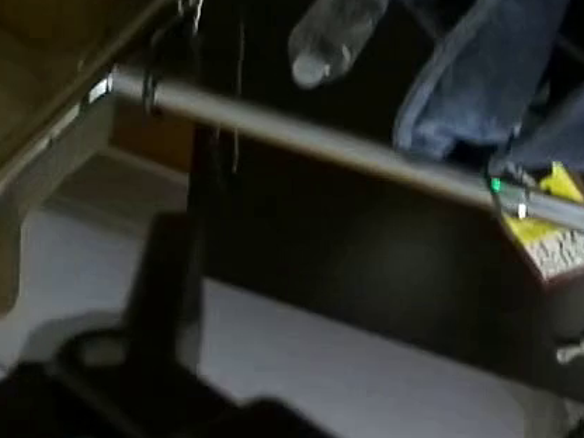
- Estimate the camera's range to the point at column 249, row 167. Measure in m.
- About 1.26 m.
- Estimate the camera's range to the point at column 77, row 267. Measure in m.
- About 1.62 m.
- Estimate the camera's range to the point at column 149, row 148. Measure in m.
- About 1.75 m.
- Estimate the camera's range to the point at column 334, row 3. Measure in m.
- About 1.15 m.
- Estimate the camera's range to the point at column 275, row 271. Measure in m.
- About 1.33 m.
